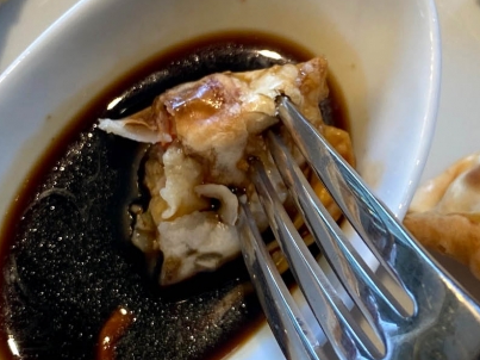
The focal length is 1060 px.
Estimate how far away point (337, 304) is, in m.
0.173
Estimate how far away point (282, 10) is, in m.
0.207
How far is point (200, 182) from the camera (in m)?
0.195
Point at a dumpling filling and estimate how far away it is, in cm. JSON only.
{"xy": [212, 156], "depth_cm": 19.0}
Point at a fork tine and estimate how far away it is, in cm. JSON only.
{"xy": [288, 312], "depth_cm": 17.7}
